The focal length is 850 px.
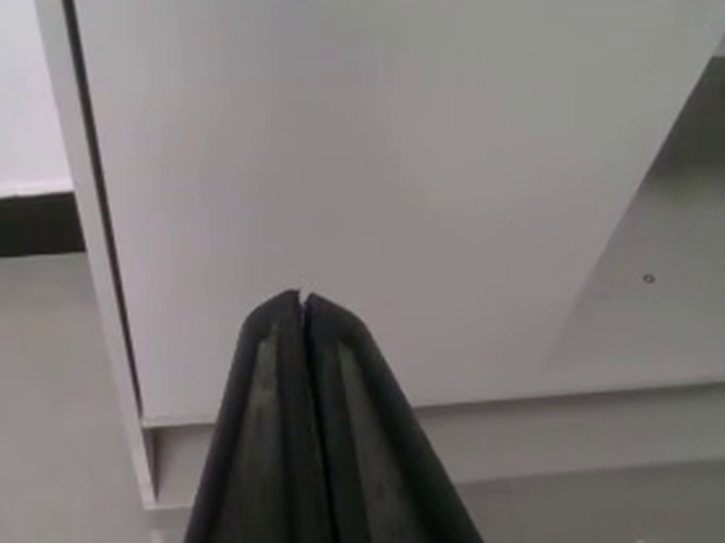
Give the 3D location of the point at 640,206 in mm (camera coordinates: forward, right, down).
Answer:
(616, 183, -42)

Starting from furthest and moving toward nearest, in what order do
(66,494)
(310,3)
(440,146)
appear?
(66,494) → (440,146) → (310,3)

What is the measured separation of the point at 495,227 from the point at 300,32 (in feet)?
0.47

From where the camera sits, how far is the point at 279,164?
1.130ft

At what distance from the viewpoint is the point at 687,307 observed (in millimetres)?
571

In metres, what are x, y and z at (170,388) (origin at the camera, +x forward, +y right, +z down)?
(0.446, -0.105, 0.063)

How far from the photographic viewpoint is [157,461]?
55.2 centimetres

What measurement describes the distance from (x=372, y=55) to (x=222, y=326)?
0.16m

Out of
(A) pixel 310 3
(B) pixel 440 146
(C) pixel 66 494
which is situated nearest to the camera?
(A) pixel 310 3

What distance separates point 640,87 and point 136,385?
0.28 m

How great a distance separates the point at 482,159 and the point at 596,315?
226 mm

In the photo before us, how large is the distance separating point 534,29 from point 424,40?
4.0cm

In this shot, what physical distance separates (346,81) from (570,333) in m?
0.28

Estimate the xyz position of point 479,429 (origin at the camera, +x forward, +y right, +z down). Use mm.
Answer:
(634, 82, 117)

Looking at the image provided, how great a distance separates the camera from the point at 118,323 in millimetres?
395

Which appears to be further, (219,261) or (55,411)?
(55,411)

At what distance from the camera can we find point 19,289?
66.6 cm

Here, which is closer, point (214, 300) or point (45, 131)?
point (214, 300)

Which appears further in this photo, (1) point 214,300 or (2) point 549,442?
(2) point 549,442

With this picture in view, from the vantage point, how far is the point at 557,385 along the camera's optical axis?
53.1 cm

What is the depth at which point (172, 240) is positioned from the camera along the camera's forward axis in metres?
0.36

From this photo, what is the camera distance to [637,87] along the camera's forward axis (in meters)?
0.36

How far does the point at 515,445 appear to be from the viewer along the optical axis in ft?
2.09
